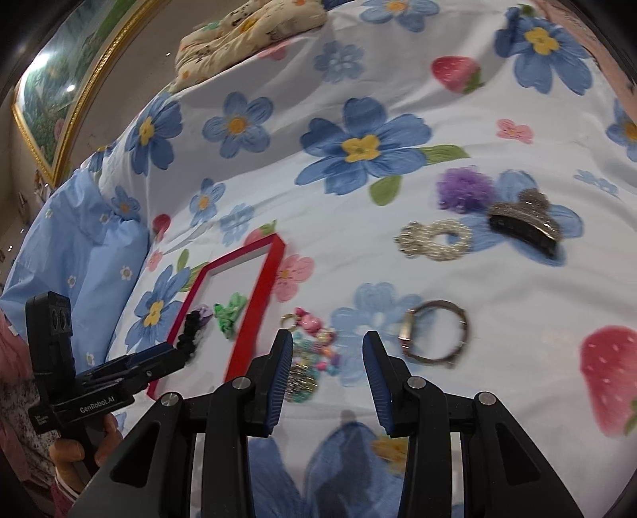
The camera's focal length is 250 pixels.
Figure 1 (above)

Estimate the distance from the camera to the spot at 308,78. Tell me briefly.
Somewhere near 40.6 cm.
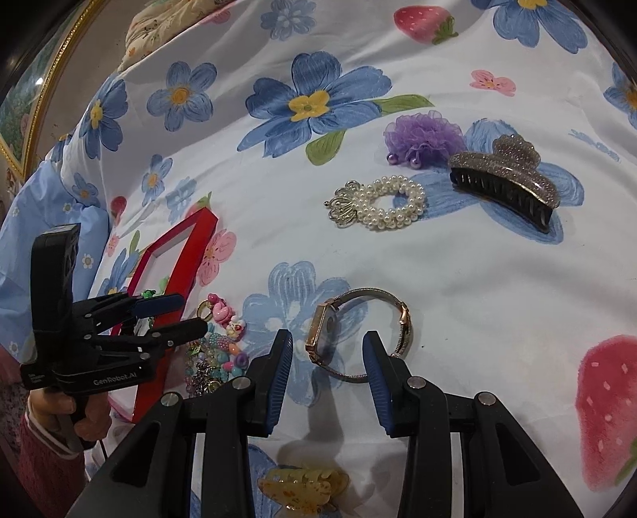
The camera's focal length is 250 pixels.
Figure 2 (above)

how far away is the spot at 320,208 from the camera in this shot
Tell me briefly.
Roughly 22.1 cm from the viewpoint.
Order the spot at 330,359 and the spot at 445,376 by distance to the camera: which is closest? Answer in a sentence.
It looks like the spot at 445,376 is nearer.
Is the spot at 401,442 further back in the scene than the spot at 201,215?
No
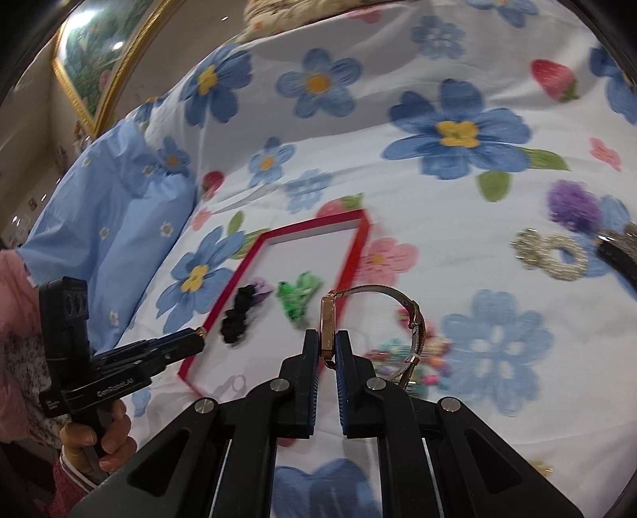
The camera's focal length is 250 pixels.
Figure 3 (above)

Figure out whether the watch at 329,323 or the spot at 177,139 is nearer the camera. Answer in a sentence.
It looks like the watch at 329,323 is nearer.
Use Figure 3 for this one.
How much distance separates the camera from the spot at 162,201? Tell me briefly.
Depth: 62.8 cm.
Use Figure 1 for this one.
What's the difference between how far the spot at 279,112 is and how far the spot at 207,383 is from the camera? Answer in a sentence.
It's 17.6 cm deeper.
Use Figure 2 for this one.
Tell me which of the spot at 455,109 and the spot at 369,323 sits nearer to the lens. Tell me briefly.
the spot at 369,323
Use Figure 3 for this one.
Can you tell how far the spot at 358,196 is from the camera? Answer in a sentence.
It's roughly 36.9 cm from the lens.
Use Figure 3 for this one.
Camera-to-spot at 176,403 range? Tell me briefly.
About 23.6 cm from the camera.
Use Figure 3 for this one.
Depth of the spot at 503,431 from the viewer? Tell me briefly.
Close to 11.3 cm.
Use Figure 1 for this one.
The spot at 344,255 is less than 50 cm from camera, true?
Yes
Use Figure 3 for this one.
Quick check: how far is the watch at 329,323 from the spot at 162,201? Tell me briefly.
Close to 76.0 cm.
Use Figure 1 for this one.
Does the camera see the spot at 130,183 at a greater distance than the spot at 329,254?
Yes
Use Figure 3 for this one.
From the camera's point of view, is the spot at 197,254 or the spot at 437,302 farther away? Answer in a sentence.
The spot at 197,254, it's more distant.
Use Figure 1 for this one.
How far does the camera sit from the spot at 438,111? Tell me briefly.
Roughly 37.6 cm.
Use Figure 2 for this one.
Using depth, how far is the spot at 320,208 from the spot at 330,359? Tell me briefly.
About 13.6 cm.
